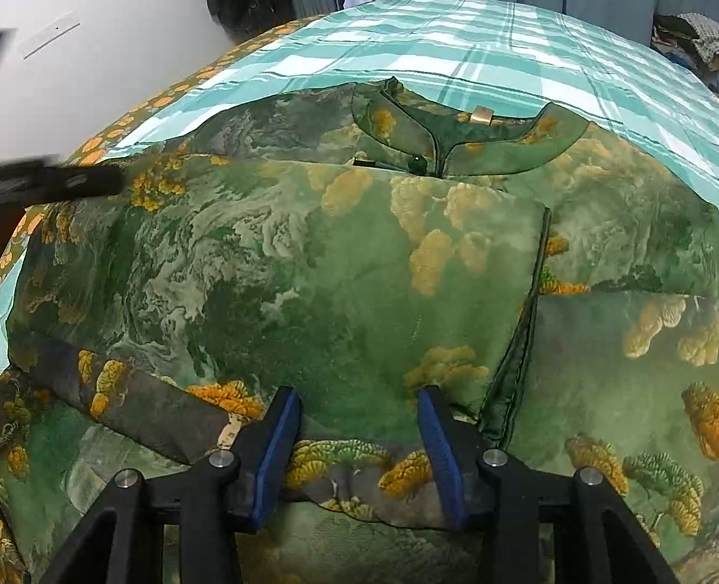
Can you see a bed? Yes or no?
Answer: yes
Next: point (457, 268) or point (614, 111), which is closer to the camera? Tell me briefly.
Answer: Point (457, 268).
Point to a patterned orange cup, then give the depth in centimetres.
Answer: I don't see a patterned orange cup.
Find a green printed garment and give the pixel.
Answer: (309, 268)
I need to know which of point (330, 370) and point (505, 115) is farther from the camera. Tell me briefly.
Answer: Looks like point (505, 115).
